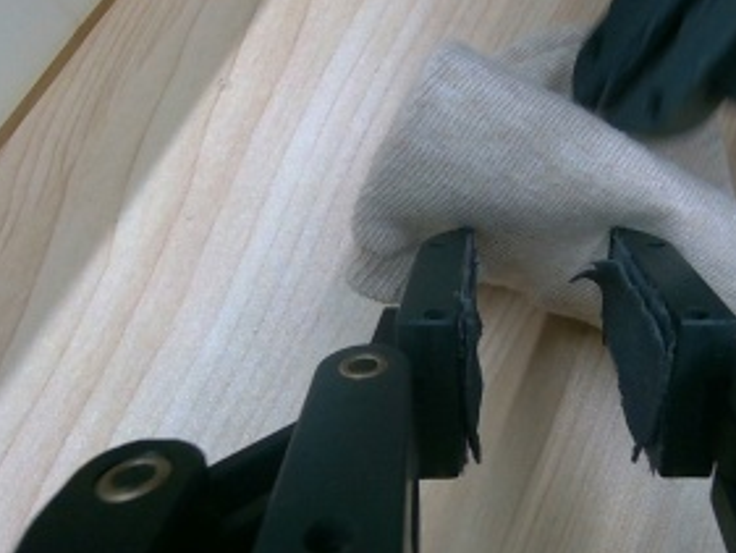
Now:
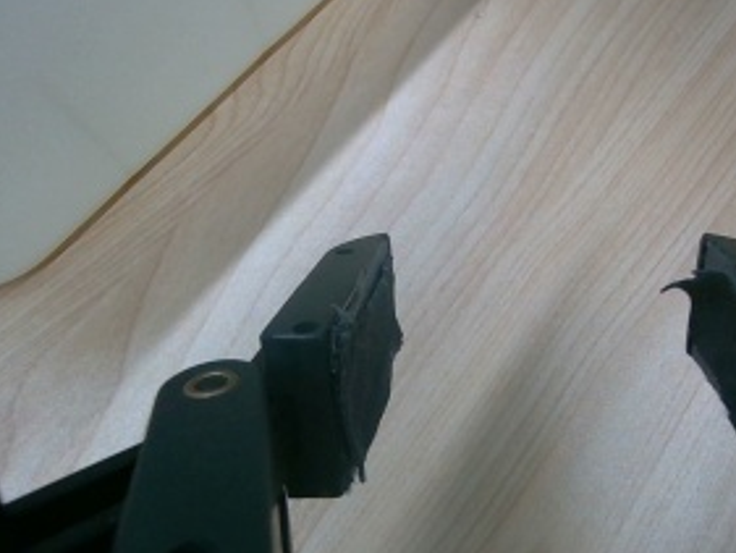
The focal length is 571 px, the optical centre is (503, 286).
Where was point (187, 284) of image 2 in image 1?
out of view
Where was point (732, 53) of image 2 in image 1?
hidden
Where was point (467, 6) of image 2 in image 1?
[208, 76]
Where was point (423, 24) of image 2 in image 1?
[154, 112]
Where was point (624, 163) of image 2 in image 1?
hidden
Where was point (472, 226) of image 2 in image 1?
[232, 375]
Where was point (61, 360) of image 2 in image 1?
out of view
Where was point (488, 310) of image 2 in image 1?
hidden
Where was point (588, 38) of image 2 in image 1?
[361, 88]
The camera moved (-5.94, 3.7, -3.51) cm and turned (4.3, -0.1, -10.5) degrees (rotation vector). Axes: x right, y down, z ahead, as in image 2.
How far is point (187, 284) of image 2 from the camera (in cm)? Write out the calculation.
Same point in image 1: out of view, so can't triangulate
Estimated depth ≈ 15.8 cm
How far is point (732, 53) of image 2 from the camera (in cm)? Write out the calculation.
Same point in image 1: hidden, so can't triangulate
Estimated depth ≈ 20.0 cm
